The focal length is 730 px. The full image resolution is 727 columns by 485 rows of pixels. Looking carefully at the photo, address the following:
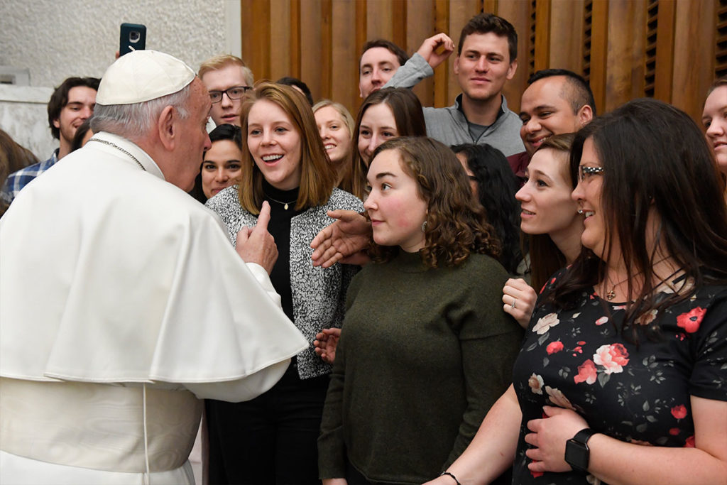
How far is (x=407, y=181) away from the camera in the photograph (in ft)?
7.09

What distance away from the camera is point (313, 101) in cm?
442

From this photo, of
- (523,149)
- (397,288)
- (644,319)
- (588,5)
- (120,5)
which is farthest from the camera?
(120,5)

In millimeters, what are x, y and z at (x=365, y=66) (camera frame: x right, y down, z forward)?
(13, -896, 3707)

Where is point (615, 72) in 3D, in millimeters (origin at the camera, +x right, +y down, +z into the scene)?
(1346, -909, 3885)

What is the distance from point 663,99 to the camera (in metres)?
3.64

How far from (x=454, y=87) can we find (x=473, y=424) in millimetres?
2766

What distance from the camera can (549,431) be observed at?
1.53 m

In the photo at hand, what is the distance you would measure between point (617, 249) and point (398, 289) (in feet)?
2.39

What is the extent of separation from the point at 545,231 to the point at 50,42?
419cm

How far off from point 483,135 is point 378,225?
1.41 metres

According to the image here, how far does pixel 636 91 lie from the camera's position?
152 inches

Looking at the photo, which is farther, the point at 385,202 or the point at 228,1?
the point at 228,1

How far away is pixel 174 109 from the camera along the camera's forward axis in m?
1.94

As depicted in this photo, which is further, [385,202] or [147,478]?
[385,202]

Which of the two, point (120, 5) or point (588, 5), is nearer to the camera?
point (588, 5)

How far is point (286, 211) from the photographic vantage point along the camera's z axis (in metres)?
2.63

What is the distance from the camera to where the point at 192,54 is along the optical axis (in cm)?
471

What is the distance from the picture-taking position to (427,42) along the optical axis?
11.4 feet

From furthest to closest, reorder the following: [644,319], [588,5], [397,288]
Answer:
[588,5] > [397,288] > [644,319]

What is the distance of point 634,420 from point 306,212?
1.47 m

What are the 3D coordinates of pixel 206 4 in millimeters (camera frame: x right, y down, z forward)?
(-1010, -1528, 4680)

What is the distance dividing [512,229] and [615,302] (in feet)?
3.19
